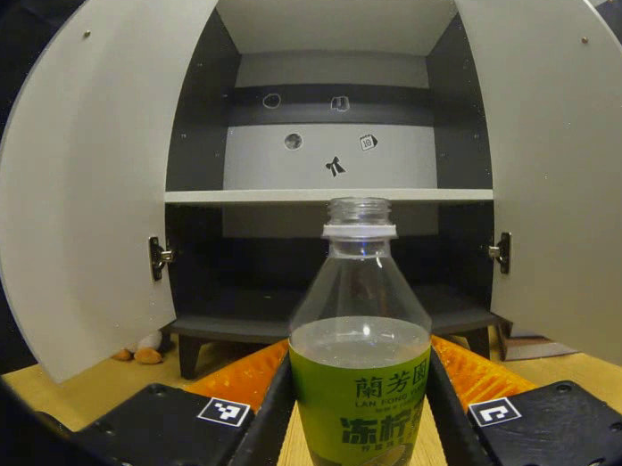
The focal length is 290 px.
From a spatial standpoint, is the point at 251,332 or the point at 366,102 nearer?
the point at 251,332

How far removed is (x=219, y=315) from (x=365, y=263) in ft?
1.17

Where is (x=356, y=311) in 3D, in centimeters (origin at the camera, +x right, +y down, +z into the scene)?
(1.5, 3.2, 9.8)

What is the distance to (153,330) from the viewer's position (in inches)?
11.62

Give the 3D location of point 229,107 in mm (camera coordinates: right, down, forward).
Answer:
(-197, -311, 577)

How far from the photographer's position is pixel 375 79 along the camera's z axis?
1.827 feet

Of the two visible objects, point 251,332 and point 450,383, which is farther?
point 251,332

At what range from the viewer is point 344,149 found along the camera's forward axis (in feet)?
1.90

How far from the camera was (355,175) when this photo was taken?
1.920 ft

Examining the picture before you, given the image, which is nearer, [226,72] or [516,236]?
[516,236]

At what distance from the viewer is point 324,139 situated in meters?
0.58

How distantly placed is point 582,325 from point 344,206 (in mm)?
268

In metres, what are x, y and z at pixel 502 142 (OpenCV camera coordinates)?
(0.241, -0.132, 0.292)

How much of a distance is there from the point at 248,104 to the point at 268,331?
1.712ft

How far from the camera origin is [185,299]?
1.270 ft

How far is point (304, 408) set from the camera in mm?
107

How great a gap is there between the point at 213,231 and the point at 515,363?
1.995 feet

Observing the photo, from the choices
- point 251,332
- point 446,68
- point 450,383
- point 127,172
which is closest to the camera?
point 450,383

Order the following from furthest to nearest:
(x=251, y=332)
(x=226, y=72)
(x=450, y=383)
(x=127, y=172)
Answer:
(x=226, y=72), (x=251, y=332), (x=127, y=172), (x=450, y=383)

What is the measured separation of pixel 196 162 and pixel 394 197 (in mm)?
335

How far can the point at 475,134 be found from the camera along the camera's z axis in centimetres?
37.1

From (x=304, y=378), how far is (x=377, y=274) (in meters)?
0.06

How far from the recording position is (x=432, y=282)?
54.4 centimetres
